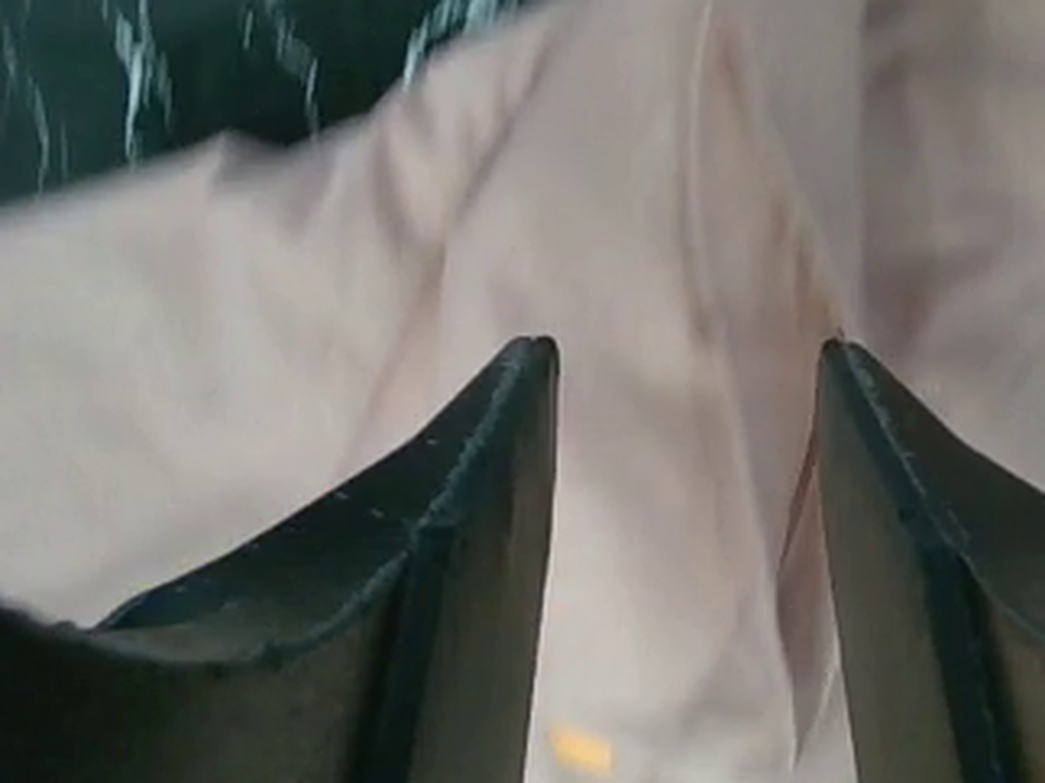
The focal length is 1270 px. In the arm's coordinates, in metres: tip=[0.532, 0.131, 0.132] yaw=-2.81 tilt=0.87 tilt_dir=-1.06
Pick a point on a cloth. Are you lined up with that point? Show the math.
Cloth: at (884, 95)
Spot straight below the gripper: (784, 305)
Gap right in the picture ≈ 0.016 m
Gap up in the picture ≈ 0.040 m
Picture right, in the arm's axes = (cos(yaw), sin(yaw)) = (cos(-2.81), sin(-2.81)) = (-0.946, -0.326)
Picture up, in the arm's axes = (-sin(yaw), cos(yaw)) = (0.326, -0.946)
Move = gap right × picture right + gap up × picture up = 0.016 × (-0.946, -0.326) + 0.040 × (0.326, -0.946) = (-0.002, -0.043) m
Target = tip + move = (0.532, 0.131) + (-0.002, -0.043) = (0.530, 0.088) m
Distance to move = √((-0.002)² + (-0.043)²) = 0.043 m
Lined up (within 0.02 m)? 0.043 ≥ 0.02, so no
